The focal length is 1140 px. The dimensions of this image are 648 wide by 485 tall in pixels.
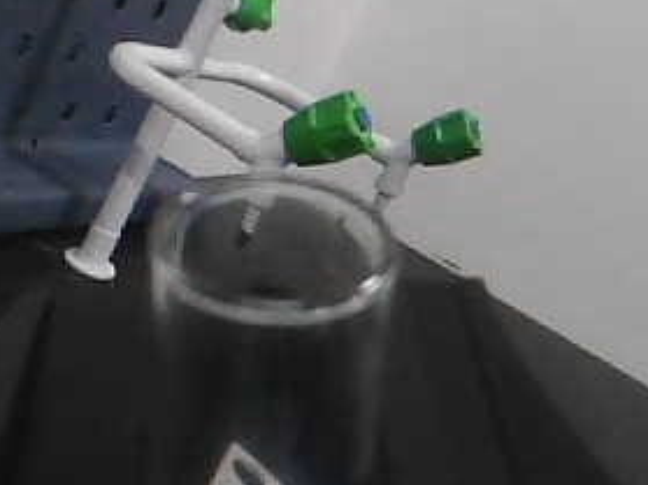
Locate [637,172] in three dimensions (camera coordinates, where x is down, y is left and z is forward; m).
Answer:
(-0.087, -0.384, 1.439)

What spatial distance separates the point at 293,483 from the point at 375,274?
0.02 metres

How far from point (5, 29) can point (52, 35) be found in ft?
0.20

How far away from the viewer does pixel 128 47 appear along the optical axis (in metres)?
0.79

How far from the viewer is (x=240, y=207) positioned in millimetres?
105

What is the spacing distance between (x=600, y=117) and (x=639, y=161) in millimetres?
71

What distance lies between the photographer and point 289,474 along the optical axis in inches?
3.75

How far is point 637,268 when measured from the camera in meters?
1.45

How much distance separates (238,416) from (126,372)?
1.1 centimetres

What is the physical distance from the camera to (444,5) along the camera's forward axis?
150.0 cm

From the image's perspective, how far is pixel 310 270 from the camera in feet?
0.32

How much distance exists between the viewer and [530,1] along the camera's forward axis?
1.46m

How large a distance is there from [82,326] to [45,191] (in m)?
0.81

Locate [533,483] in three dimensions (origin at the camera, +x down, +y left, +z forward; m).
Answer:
(0.017, -0.015, 0.089)

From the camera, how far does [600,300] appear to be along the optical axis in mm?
1476

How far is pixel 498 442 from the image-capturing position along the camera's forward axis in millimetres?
93

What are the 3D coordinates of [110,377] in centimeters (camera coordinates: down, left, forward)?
(1.2, 1.8, 10.0)
